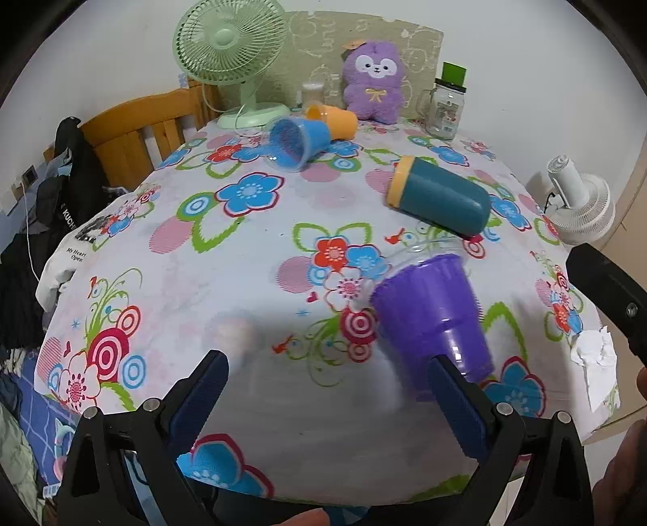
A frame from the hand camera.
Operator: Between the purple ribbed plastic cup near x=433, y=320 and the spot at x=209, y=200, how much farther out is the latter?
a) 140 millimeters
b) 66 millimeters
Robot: a
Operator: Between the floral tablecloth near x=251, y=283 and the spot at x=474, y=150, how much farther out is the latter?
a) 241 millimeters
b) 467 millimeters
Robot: a
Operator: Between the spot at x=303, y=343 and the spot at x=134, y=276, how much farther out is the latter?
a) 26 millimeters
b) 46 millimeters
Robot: a
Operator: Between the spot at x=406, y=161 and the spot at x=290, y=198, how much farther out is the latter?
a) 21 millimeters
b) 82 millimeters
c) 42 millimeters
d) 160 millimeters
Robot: c
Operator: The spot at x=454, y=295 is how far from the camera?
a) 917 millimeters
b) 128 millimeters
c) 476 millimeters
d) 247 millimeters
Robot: b
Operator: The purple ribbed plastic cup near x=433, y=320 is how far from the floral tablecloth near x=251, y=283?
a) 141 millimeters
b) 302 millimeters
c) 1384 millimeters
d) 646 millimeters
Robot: a
